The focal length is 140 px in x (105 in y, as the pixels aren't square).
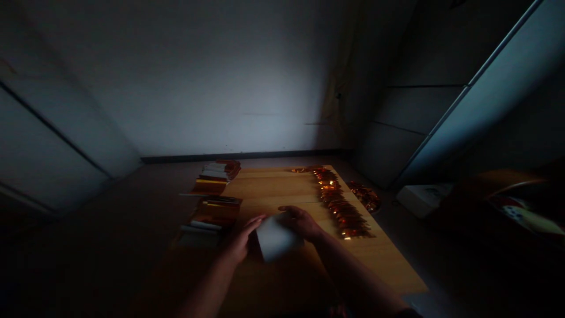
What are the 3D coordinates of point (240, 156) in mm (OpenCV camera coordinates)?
(-560, -41, 1903)

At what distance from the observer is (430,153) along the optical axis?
879 mm

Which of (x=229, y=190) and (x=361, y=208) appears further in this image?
(x=229, y=190)

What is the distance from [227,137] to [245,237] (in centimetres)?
157.9

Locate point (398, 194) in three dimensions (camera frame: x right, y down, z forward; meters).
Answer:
(0.950, 0.383, 1.075)

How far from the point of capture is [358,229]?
0.409m

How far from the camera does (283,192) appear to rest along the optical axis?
562mm

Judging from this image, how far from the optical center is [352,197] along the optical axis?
534mm

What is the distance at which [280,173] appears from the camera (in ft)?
2.331

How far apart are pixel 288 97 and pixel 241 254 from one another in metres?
1.589

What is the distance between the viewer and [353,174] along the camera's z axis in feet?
4.547

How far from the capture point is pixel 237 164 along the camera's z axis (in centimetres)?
69.7

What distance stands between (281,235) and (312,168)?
45.1 cm

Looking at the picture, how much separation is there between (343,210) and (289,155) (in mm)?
1552

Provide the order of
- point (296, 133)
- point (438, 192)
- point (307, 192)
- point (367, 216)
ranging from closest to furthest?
point (367, 216) < point (307, 192) < point (438, 192) < point (296, 133)

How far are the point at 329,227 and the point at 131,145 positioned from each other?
2.046 meters

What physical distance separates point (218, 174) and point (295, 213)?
0.382 meters

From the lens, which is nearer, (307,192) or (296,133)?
(307,192)

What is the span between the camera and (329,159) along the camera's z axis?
1.657 m

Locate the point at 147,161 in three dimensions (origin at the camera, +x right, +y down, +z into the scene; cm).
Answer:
(-159.7, 4.3, 178.2)

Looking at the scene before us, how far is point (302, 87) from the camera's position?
4.440 ft

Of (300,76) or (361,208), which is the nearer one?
(361,208)

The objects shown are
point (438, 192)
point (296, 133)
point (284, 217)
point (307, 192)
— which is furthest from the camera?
point (296, 133)
